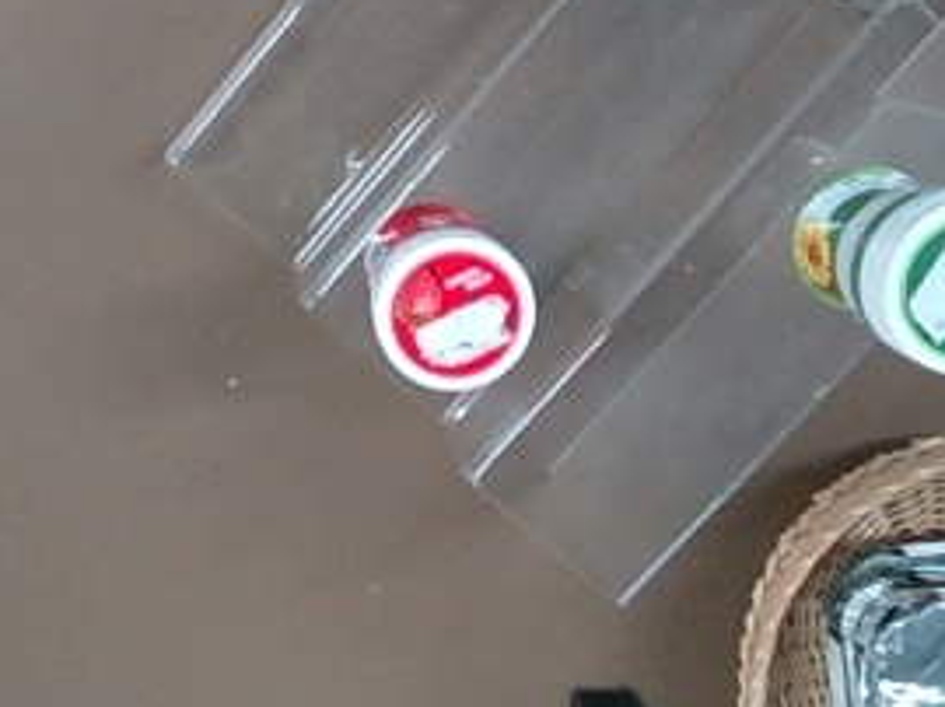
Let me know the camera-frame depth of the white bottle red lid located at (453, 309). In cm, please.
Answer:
41.4 centimeters
